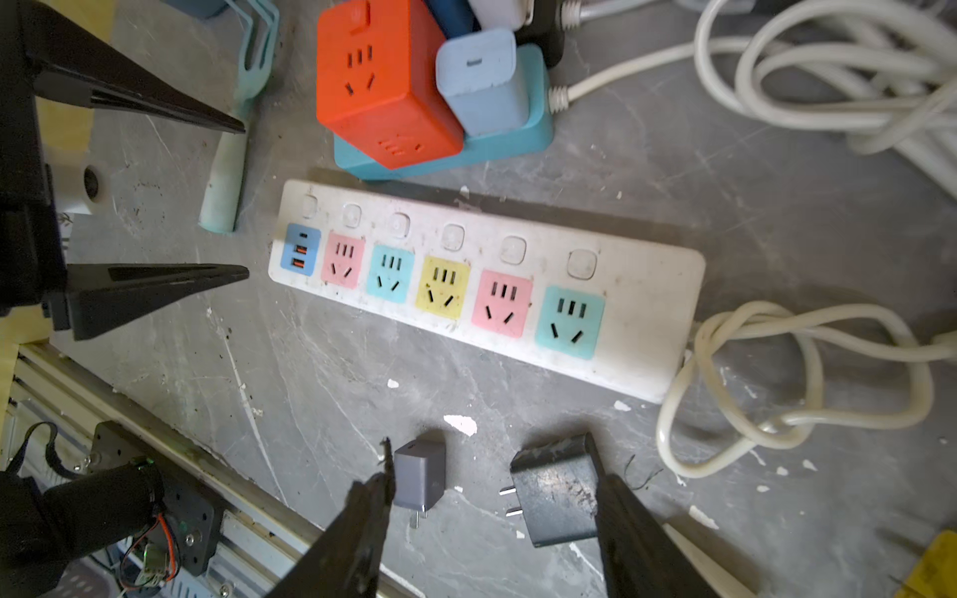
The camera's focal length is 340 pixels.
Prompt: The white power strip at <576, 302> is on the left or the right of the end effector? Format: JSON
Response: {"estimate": "right"}

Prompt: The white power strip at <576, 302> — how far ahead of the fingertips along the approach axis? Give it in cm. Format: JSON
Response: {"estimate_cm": 10.7}

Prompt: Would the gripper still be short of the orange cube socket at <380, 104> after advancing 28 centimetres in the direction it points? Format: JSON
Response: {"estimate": false}

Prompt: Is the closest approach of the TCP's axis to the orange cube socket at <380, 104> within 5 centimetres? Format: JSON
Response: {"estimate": false}

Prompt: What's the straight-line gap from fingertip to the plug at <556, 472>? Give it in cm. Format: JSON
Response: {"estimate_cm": 11.4}

